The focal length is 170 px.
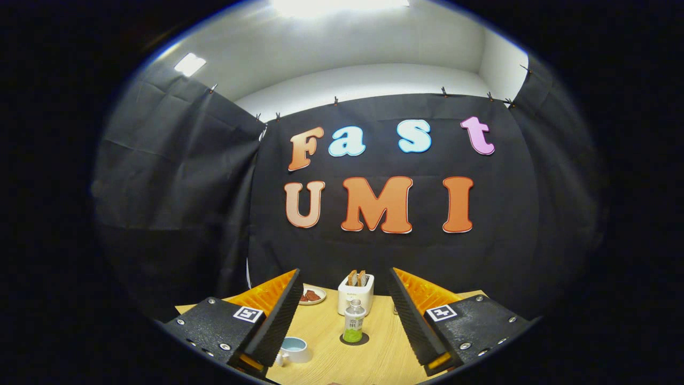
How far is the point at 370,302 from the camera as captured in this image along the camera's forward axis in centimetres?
55.6

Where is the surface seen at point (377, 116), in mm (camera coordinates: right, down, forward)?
(190, -598, 976)

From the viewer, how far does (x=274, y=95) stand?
208.5 centimetres

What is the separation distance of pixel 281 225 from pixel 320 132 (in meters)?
0.752

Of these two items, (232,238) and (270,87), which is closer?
(232,238)

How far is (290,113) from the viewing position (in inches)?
53.44

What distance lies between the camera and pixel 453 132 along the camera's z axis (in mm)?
764

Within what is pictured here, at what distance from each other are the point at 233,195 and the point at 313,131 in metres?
0.761

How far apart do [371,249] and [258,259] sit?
2.635ft

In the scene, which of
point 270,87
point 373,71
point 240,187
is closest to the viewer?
point 240,187

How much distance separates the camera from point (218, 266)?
2.618 ft

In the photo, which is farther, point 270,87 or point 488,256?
point 270,87

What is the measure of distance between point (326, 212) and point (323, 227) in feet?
0.318

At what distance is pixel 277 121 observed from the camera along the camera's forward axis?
138.8cm

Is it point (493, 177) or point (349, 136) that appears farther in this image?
point (349, 136)

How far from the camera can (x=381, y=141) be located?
90.7cm

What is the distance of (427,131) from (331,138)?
589 mm

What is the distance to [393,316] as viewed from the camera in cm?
48.5

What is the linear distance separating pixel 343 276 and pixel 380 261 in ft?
0.729

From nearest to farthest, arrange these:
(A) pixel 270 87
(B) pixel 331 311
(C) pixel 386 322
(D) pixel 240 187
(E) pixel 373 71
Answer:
(C) pixel 386 322 < (B) pixel 331 311 < (D) pixel 240 187 < (E) pixel 373 71 < (A) pixel 270 87

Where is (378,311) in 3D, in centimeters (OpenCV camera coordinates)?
(11.9, 49.0, 53.1)

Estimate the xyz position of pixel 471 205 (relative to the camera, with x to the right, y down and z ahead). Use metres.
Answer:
(0.570, 0.033, 0.659)

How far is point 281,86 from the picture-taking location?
2.119 m
